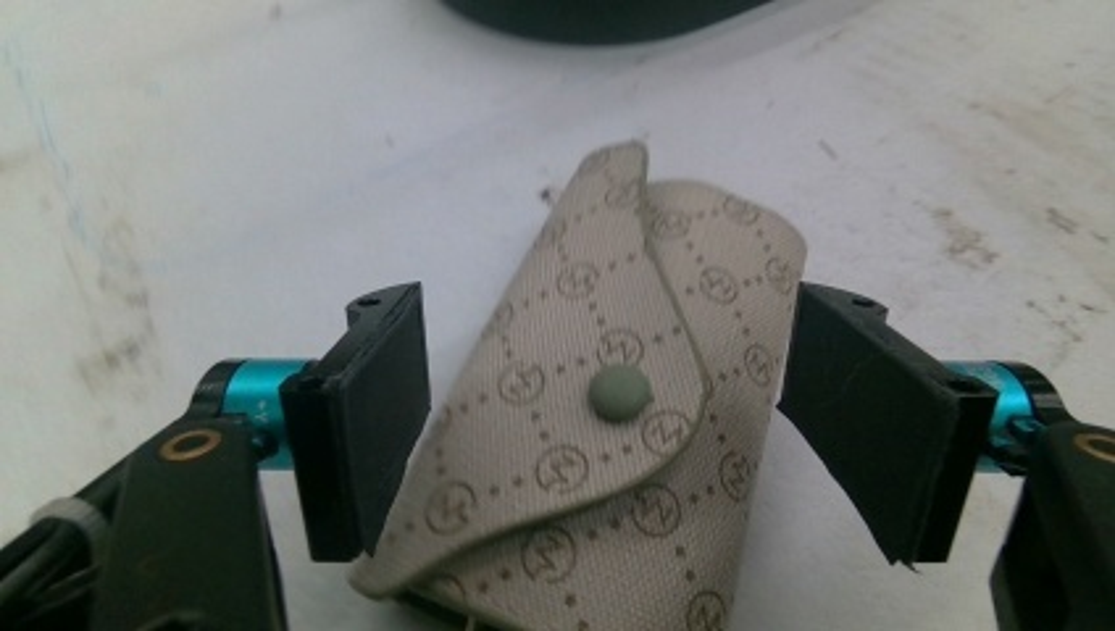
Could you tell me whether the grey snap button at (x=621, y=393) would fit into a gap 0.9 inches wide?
Yes
